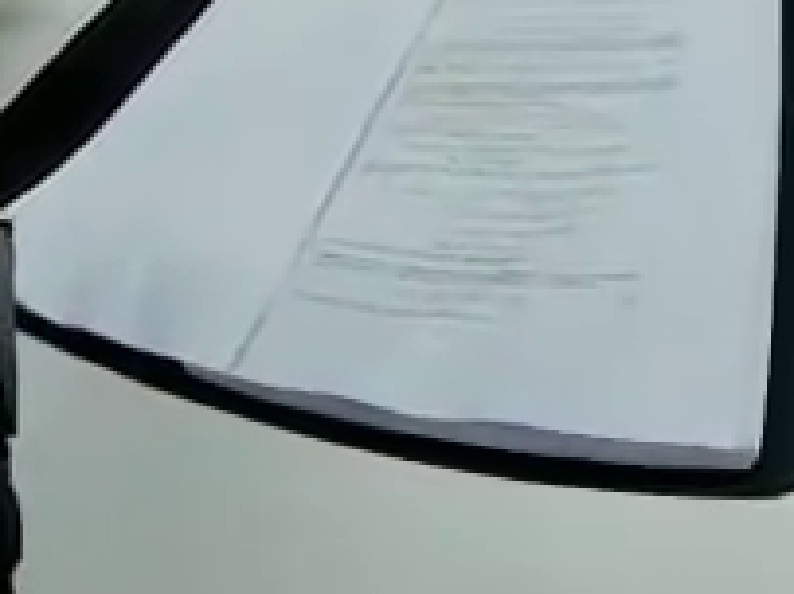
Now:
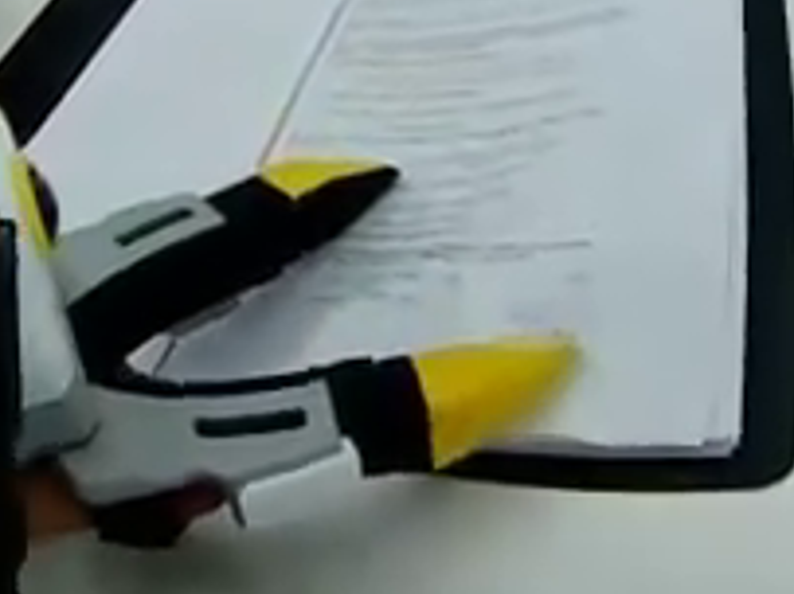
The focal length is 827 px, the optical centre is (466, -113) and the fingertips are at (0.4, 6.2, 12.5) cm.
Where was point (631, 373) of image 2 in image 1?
[667, 391]
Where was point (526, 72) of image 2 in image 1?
[583, 125]
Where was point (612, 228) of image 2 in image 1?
[656, 267]
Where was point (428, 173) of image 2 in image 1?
[490, 205]
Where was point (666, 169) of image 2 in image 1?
[707, 222]
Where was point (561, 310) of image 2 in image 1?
[609, 333]
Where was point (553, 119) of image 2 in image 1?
[608, 169]
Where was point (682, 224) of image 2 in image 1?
[718, 271]
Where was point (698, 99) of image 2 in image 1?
[738, 165]
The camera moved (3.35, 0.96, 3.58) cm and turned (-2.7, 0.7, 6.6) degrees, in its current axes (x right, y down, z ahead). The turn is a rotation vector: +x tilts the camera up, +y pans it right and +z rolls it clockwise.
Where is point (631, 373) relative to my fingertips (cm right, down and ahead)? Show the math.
Same point in image 1: (667, 391)
Lens distortion: too large to triangulate
Depth ≈ 18.5 cm
Right of the camera ≈ 4.3 cm
Down from the camera ≈ 12.6 cm
Offset = (right, down, depth) - fingertips = (4.3, 12.6, 18.5) - (0.4, 6.2, 12.5) = (3.9, 6.4, 6.0) cm
Between the fingers? no
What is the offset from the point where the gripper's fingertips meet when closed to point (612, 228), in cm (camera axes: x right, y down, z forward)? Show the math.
Same point in image 1: (656, 267)
Lens distortion: too large to triangulate
Depth ≈ 22.9 cm
Right of the camera ≈ 4.3 cm
Down from the camera ≈ 10.2 cm
Offset = (right, down, depth) - fingertips = (4.3, 10.2, 22.9) - (0.4, 6.2, 12.5) = (3.9, 4.0, 10.4) cm
Between the fingers? no
